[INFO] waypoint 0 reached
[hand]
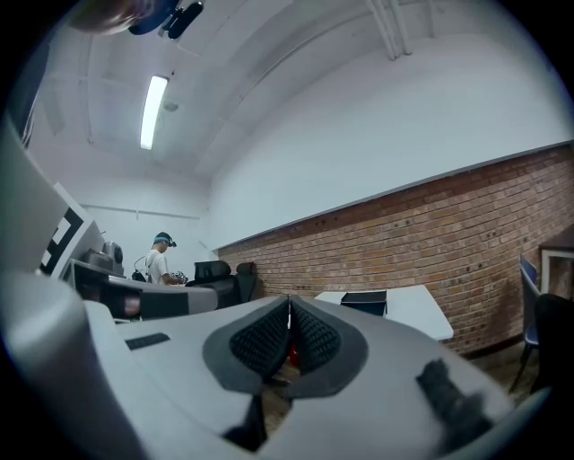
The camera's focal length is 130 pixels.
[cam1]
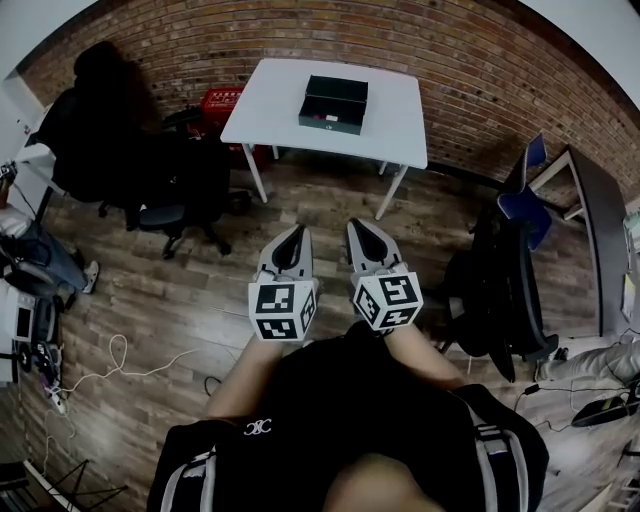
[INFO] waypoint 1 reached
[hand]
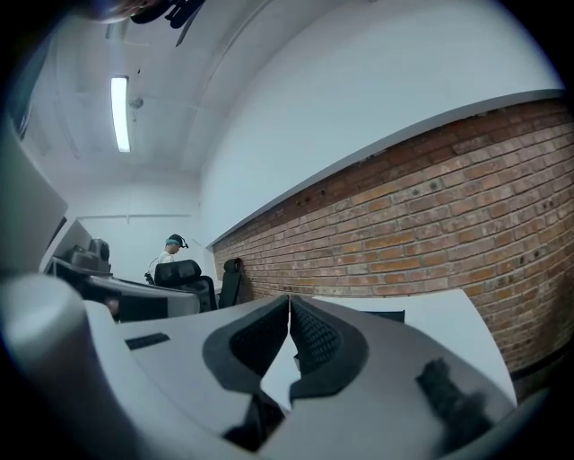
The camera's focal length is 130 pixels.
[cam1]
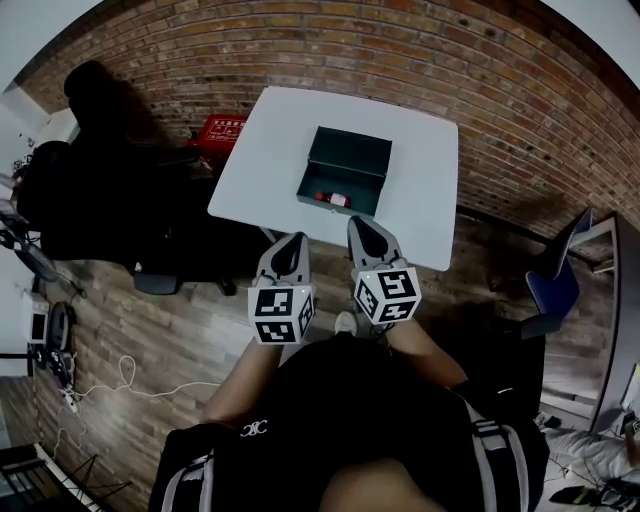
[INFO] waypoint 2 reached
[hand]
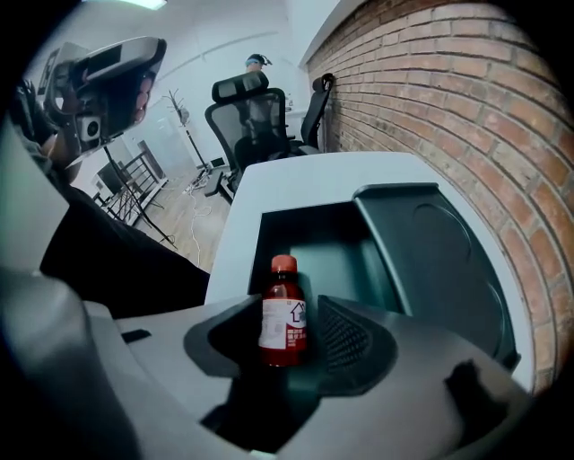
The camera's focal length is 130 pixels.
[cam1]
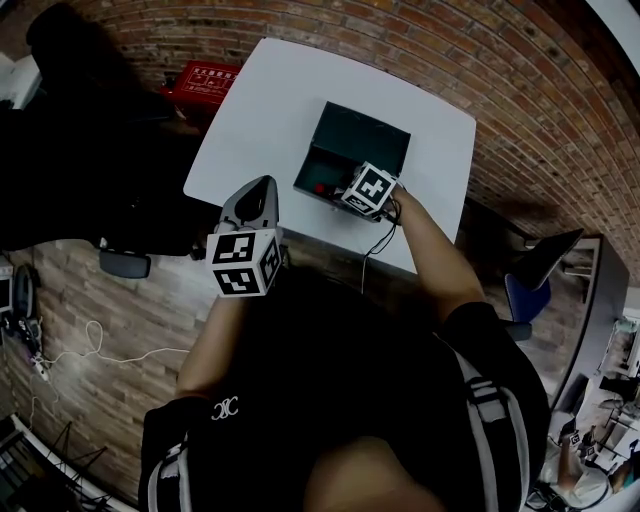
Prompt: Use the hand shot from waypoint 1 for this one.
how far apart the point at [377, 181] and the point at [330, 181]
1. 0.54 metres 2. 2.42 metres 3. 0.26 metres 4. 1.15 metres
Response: 3.

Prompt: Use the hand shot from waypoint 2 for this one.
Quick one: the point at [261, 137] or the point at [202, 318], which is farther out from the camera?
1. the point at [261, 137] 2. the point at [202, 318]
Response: 1.

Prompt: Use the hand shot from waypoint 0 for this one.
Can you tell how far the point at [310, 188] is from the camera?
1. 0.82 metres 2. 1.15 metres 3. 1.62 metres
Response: 2.

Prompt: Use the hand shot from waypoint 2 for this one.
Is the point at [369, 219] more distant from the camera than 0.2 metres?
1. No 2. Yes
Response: 1.

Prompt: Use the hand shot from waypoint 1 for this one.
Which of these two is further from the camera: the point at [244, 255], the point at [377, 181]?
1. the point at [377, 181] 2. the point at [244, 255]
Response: 2.

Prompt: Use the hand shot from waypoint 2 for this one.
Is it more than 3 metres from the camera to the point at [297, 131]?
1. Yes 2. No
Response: 2.

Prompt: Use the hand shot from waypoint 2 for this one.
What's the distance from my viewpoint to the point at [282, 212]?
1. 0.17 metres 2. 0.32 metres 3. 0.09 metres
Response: 1.

